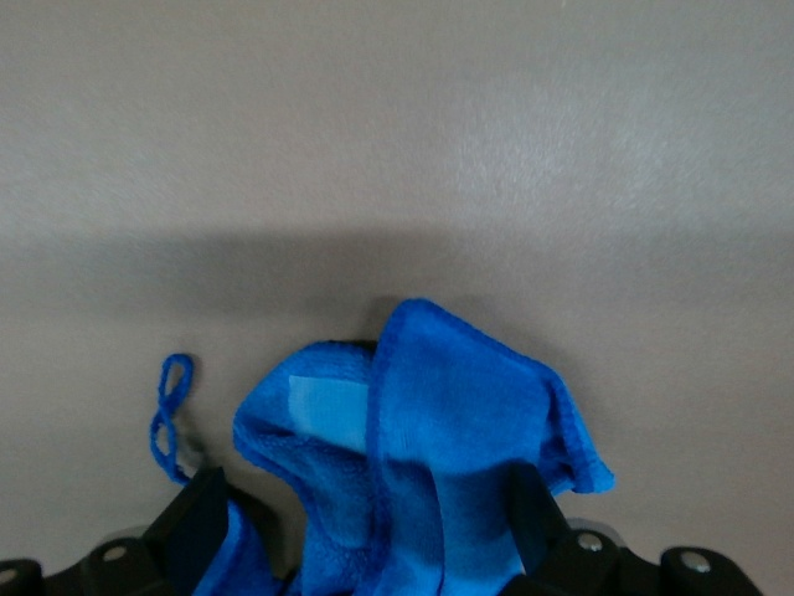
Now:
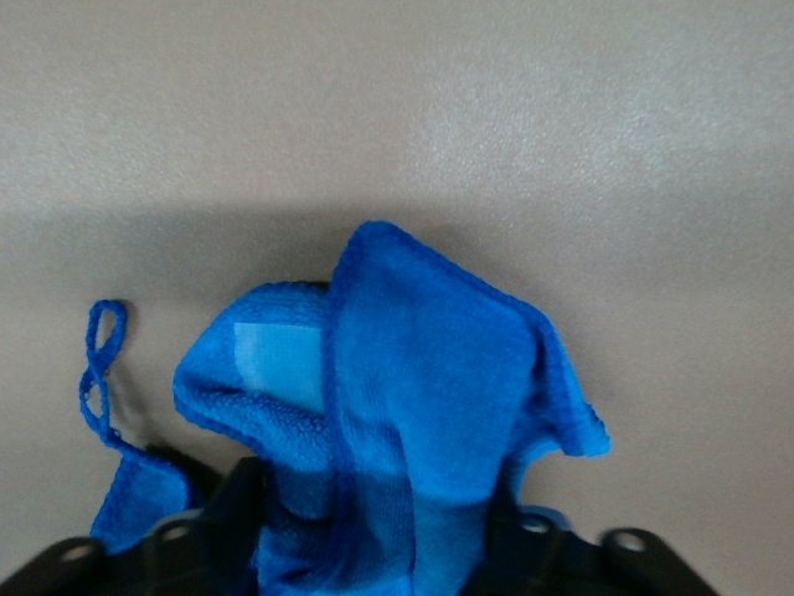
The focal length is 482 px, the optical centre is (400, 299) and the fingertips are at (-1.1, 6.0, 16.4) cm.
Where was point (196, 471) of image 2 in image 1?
[248, 503]
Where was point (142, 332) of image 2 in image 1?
[205, 380]
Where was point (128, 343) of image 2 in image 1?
[193, 391]
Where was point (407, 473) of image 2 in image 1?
[439, 509]
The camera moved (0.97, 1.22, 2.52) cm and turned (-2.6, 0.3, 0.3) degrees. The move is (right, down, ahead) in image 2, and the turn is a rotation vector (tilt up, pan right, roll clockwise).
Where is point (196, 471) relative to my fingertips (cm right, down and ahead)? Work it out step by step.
Same point in image 1: (248, 503)
Lens distortion: small
Without the rotation = (248, 503) rotated by (2.6, -0.3, -0.3) degrees = (249, 479)
Disparity in x = 249 - 196 = 53 px
Pixels from centre = 249 - 400 = -151 px
Depth = (focal length · move right - pixels from centre · move ahead) / disparity = (482 · 0.97 - (-151) · 2.52) / 53 = (467.54 - (-380.52)) / 53 = 848.06 / 53 = 16.0 cm
Right of the camera = (x - centre x) · depth / focal length = (196 - 400) · 16.0 / 482 = -6.8 cm
Down from the camera = (y - centre y) · depth / focal length = (471 - 299) · 16.0 / 482 = 5.7 cm
Offset = (right, down, depth) - fingertips = (-6.8, 5.7, 16.0) - (-1.1, 6.0, 16.4) = (-5.7, -0.3, -0.4) cm
Between the fingers? no
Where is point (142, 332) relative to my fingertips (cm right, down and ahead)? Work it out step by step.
Same point in image 1: (205, 380)
Lens distortion: small
Without the rotation = (205, 380) rotated by (2.6, -0.3, -0.3) degrees = (204, 359)
Disparity in x = 204 - 142 = 62 px
Pixels from centre = 204 - 400 = -196 px
Depth = (focal length · move right - pixels from centre · move ahead) / disparity = (482 · 0.97 - (-196) · 2.52) / 62 = (467.54 - (-493.92)) / 62 = 961.46 / 62 = 15.5 cm
Right of the camera = (x - centre x) · depth / focal length = (142 - 400) · 15.5 / 482 = -8.3 cm
Down from the camera = (y - centre y) · depth / focal length = (332 - 299) · 15.5 / 482 = 1.1 cm
Offset = (right, down, depth) - fingertips = (-8.3, 1.1, 15.5) - (-1.1, 6.0, 16.4) = (-7.2, -4.9, -0.9) cm
Between the fingers? no
